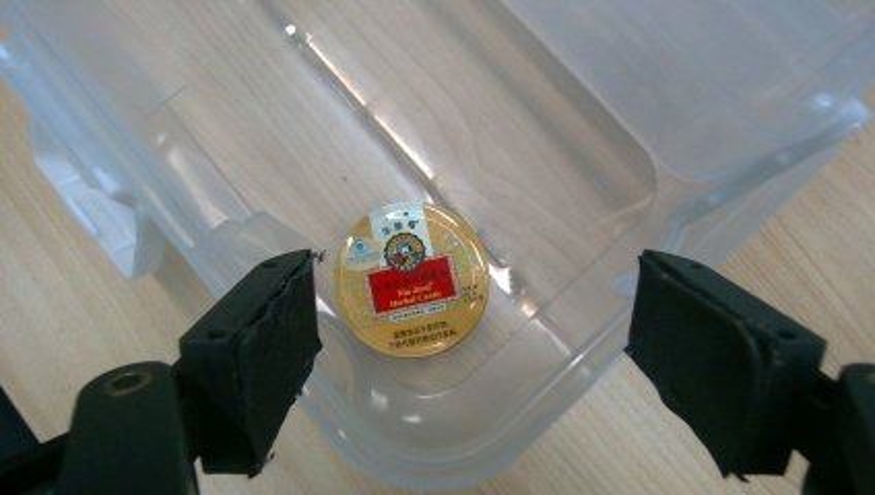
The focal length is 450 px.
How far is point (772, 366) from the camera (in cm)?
6.3
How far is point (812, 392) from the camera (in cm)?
6.4
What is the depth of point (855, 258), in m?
0.228
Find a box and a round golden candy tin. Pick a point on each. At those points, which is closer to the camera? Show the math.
Box: pixel (616, 126), depth ≈ 23.6 cm
Round golden candy tin: pixel (411, 269), depth ≈ 19.7 cm
Comparison: 19.7 < 23.6
Closer to the camera: round golden candy tin
